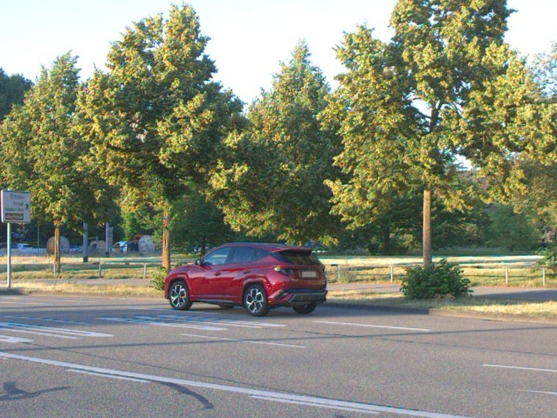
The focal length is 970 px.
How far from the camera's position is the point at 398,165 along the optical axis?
1090 inches

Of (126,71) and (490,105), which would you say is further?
(126,71)

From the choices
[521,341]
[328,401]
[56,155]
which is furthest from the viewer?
[56,155]

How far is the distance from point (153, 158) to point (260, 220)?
9223 millimetres

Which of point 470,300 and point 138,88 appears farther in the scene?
point 138,88

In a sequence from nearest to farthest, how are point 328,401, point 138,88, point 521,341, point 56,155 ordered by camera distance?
point 328,401, point 521,341, point 138,88, point 56,155

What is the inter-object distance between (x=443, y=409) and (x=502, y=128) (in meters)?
17.9

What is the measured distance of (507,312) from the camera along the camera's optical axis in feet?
74.3

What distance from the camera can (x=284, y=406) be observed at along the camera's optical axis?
9.36 m

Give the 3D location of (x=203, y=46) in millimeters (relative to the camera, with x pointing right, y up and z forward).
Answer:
(-2581, 5329, 33357)

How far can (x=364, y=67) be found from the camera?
24.9m

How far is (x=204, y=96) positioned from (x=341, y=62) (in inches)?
293

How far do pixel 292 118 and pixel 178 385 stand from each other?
2855cm

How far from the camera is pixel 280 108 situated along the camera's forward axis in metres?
39.3

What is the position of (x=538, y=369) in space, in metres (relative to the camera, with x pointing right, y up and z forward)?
(3.36, -1.99, 12.64)

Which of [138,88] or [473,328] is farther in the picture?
[138,88]

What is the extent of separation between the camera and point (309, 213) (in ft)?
125

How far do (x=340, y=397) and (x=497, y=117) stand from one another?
55.1 ft

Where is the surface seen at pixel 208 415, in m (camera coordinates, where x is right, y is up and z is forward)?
(-0.64, -1.80, 8.83)

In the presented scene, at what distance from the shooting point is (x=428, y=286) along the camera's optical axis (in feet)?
87.9

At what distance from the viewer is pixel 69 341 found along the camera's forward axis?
15.6m

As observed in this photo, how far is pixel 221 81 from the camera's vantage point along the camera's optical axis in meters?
34.1

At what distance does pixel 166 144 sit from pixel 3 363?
764 inches
